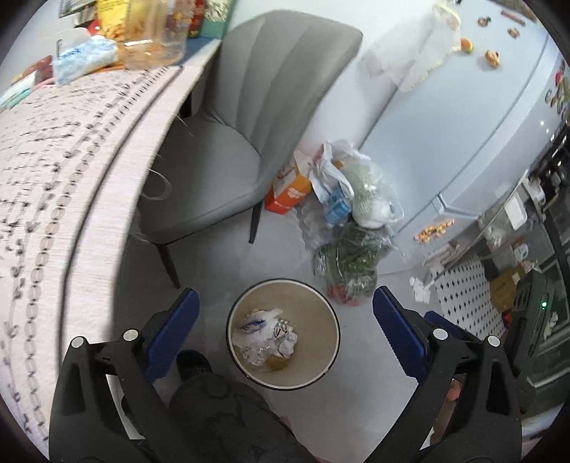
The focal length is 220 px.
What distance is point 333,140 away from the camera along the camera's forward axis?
99.5 cm

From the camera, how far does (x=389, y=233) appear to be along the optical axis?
767mm

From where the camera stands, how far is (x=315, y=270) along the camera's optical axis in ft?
3.162

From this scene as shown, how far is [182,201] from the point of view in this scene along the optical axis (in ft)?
1.553

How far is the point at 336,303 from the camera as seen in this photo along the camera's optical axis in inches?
37.41

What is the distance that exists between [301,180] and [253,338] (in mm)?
644

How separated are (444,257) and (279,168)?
4.287 feet

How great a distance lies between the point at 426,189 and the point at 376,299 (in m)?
0.742

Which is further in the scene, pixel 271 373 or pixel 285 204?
pixel 285 204

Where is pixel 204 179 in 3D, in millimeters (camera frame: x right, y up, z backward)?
(-205, 125, -526)

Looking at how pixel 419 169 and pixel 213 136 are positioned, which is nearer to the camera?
pixel 213 136

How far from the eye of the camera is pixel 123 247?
0.105 m

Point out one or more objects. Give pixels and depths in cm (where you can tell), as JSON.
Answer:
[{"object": "fridge", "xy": [463, 124]}, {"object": "orange carton", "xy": [288, 192], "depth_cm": 97.6}, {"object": "crumpled trash", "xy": [265, 336], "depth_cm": 57.6}, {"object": "grey chair", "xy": [249, 124], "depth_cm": 64.7}, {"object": "trash bin", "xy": [331, 359], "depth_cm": 39.8}]

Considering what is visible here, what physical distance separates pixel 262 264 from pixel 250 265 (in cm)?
5.3

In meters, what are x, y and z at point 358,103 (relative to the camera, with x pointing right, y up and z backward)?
(0.329, 0.551, -0.819)

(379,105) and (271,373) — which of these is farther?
(379,105)

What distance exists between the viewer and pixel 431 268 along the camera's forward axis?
1.263 meters

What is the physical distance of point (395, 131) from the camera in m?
0.771
